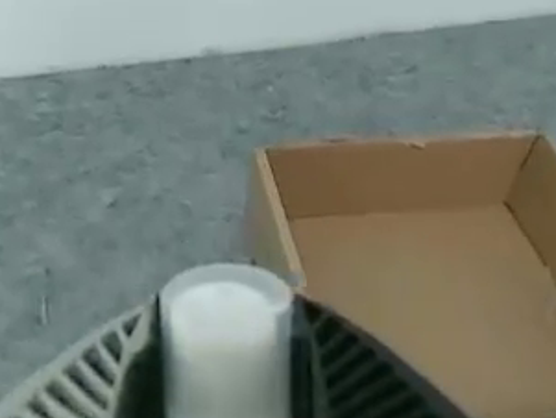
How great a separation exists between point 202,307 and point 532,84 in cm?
47.4

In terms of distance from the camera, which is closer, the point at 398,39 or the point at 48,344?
the point at 48,344

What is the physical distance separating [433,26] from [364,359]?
533 millimetres

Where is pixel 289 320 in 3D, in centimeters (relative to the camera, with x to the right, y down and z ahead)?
(0.2, 1.7, 13.0)

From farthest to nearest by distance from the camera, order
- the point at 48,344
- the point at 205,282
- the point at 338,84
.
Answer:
the point at 338,84, the point at 48,344, the point at 205,282

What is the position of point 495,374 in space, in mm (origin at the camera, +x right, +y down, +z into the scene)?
(102, 77, 391)

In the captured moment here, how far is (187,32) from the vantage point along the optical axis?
0.548 meters

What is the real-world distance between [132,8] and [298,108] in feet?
0.401

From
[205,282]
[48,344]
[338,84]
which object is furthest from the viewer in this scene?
[338,84]

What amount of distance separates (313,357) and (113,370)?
2.9 centimetres

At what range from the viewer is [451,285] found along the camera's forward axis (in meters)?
0.433

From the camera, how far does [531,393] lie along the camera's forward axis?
38.0 centimetres

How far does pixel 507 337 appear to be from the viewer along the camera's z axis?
1.346ft

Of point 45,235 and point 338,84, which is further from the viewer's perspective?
point 338,84

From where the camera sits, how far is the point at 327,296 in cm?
41.0

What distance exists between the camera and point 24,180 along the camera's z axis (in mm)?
445

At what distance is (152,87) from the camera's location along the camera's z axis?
51.1cm

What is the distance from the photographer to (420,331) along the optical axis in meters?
0.410

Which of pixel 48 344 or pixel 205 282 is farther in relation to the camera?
pixel 48 344

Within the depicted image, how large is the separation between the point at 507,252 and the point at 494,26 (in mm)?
215

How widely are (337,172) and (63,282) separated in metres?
0.147

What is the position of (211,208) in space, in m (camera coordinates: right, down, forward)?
(-0.036, 0.000, 0.451)

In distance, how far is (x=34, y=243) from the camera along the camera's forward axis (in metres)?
0.419
